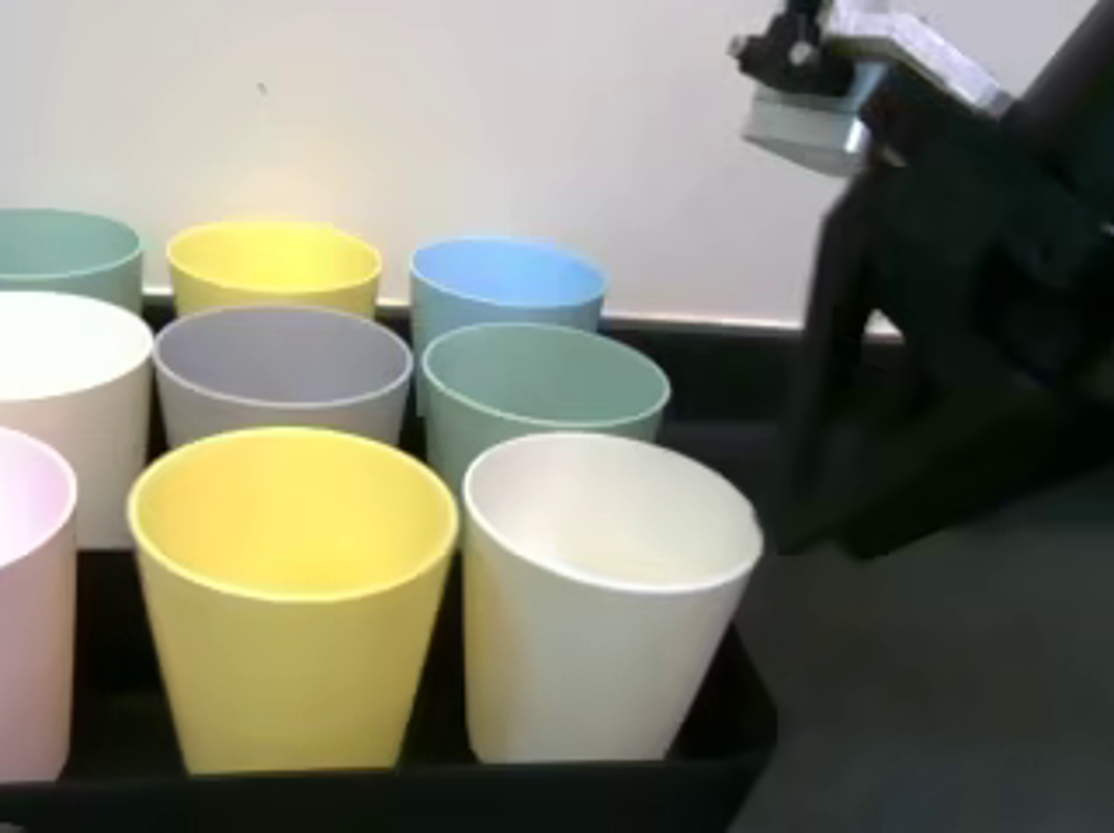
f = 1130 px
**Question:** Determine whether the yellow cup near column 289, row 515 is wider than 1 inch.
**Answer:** yes

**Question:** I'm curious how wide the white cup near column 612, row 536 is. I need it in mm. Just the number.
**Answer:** 63

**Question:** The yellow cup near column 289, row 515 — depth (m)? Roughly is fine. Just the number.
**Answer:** 0.29

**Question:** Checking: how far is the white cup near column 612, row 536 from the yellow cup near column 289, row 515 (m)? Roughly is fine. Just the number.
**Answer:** 0.09

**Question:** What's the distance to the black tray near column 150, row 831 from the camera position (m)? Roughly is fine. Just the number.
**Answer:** 0.26

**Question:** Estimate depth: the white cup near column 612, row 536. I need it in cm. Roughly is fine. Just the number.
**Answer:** 31

